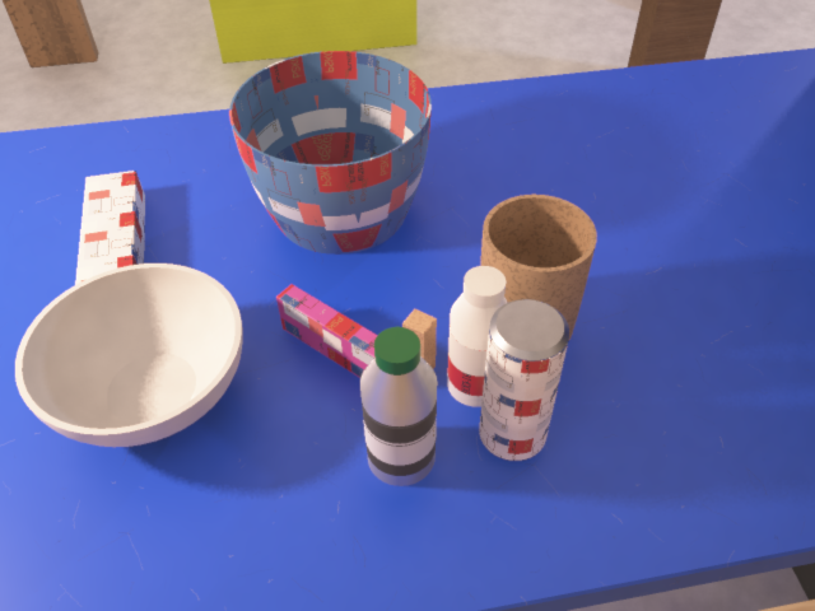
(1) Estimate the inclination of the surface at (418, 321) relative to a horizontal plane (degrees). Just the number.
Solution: 1
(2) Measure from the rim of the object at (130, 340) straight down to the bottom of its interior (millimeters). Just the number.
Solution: 61
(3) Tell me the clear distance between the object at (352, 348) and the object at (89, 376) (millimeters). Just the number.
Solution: 40
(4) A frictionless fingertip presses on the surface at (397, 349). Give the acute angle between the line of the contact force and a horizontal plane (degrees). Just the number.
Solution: 90
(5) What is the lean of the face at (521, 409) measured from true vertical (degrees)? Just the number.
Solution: 0
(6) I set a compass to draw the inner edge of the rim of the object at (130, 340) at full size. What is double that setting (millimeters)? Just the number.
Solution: 157
